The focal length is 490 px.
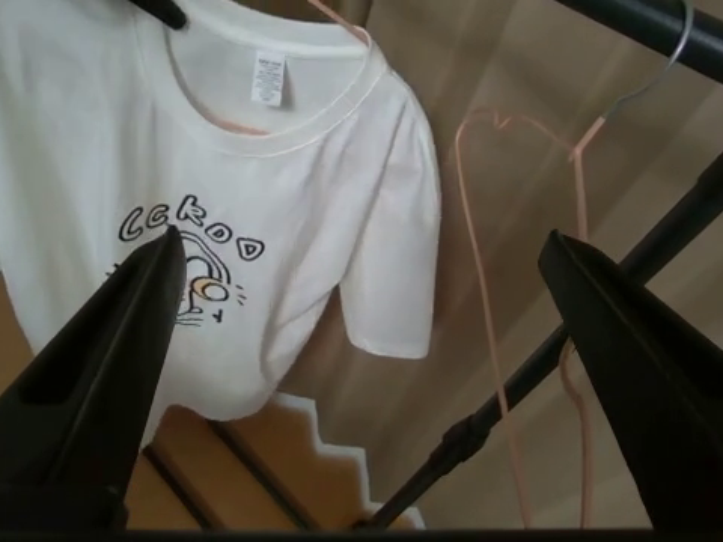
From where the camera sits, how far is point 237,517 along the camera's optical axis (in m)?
1.10

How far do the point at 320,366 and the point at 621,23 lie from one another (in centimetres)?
102.1

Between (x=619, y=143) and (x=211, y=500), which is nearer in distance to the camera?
(x=619, y=143)

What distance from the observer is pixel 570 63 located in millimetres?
522

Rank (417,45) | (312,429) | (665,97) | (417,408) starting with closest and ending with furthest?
(665,97), (417,45), (417,408), (312,429)

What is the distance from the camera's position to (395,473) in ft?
3.66

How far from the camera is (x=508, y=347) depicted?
75.4 centimetres

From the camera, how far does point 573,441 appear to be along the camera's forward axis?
2.487ft

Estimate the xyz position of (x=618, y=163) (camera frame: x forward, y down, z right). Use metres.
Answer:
(0.538, -0.117, 0.277)

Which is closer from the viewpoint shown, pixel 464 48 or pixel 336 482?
pixel 464 48

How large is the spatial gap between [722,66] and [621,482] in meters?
0.66

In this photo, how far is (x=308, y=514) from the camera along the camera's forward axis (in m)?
1.16

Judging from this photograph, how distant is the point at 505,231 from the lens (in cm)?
70.7

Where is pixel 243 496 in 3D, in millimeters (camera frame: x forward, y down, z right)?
(1144, 545, -287)

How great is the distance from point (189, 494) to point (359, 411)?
447mm

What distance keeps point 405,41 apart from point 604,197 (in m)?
0.32

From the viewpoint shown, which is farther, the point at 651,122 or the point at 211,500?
the point at 211,500

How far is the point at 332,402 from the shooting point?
1.16 m

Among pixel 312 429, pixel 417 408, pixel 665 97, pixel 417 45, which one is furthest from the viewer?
pixel 312 429

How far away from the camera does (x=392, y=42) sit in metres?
0.66

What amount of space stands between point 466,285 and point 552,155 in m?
0.28

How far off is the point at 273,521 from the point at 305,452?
0.19 metres

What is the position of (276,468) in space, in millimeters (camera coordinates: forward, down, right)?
(1215, 506, -218)
